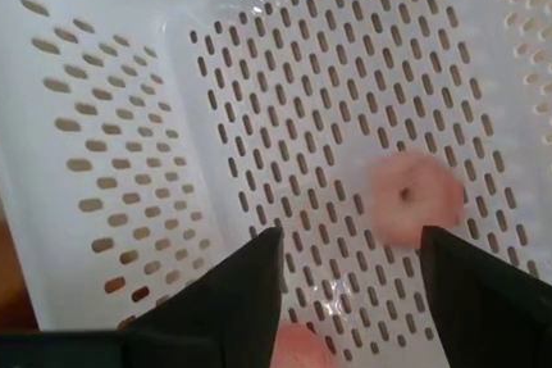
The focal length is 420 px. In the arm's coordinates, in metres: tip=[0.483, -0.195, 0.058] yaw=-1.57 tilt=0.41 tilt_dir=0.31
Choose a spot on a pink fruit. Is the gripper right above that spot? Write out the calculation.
Pink fruit: pixel (416, 189)
Spot straight below the gripper: (364, 225)
Offset right in the image ≈ 0.020 m
Offset up in the image ≈ 0.014 m
Image right, in the arm's axes = (cos(yaw), sin(yaw)) = (cos(-1.57), sin(-1.57)) = (0.001, -1.000)
Image up, in the arm's axes = (-sin(yaw), cos(yaw)) = (1.000, 0.001)
Move = offset right · image right + offset up · image up = 0.020 · (0.001, -1.000) + 0.014 · (1.000, 0.001) = (0.014, -0.020) m
New position = tip + move = (0.483, -0.195) + (0.014, -0.020) = (0.497, -0.215) m
Distance to move = √(0.014² + (-0.020)²) = 0.024 m
Lined up (within 0.02 m)? 0.024 ≥ 0.02, so no
